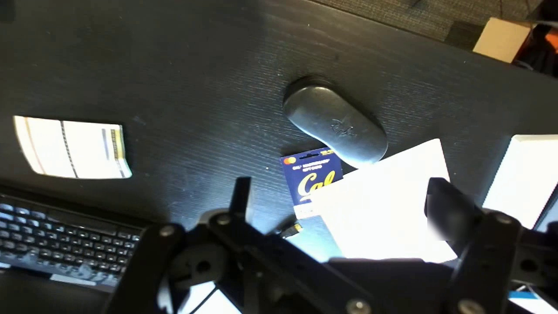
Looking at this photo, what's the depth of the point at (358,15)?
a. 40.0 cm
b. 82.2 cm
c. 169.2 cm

a

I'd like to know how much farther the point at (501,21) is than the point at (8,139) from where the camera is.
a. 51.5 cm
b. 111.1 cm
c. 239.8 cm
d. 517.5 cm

a

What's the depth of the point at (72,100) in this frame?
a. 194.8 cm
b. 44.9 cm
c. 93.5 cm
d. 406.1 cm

b

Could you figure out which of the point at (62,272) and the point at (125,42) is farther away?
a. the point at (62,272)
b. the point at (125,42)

a

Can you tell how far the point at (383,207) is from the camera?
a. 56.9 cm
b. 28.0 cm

a

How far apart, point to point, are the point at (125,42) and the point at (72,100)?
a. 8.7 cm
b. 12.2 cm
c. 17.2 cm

b

